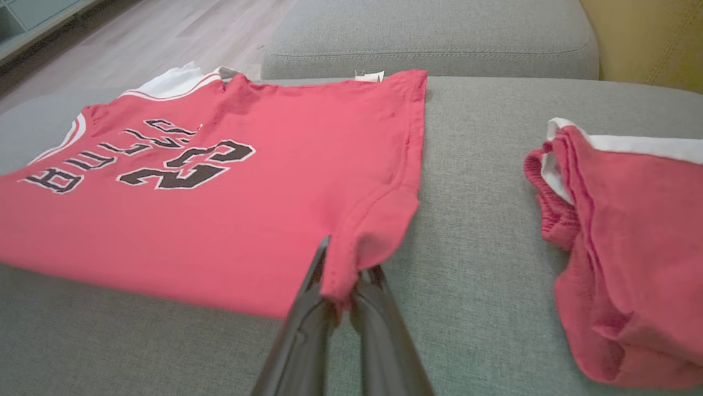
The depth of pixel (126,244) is 18.8 cm.
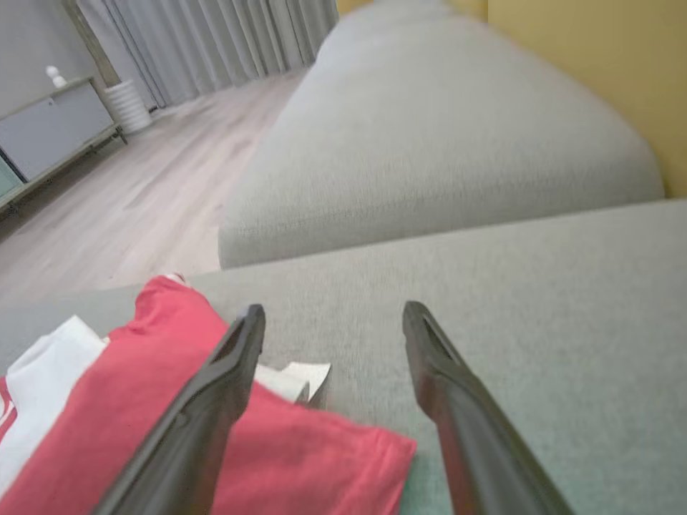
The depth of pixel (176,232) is 127.2 cm.
